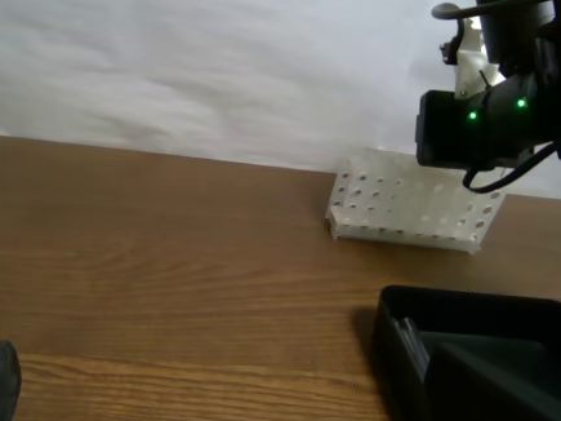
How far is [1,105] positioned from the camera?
1.776 ft

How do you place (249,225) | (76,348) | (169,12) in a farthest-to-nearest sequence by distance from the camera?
(169,12) → (249,225) → (76,348)

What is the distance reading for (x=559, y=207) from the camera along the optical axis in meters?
0.726

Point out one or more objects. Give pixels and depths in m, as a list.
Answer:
- rack [409, 211]: 0.495 m
- white backdrop [138, 58]: 0.540 m

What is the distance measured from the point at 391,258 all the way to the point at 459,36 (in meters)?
0.233

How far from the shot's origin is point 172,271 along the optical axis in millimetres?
384

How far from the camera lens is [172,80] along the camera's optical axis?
0.562m

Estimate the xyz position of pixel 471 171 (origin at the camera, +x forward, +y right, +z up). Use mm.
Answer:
(402, 169, 35)

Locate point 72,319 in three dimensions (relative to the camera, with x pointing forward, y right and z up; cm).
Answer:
(30.7, -16.3, -8.6)

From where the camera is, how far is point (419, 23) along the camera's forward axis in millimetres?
577

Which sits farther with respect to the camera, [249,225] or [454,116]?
[249,225]

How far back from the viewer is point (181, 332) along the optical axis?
0.323 meters

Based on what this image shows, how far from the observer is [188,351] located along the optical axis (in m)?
0.308

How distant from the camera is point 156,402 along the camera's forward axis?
0.875 feet

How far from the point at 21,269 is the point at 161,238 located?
5.40 inches

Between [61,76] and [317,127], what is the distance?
0.369 m

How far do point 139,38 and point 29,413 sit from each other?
0.457 m

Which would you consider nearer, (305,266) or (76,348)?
(76,348)
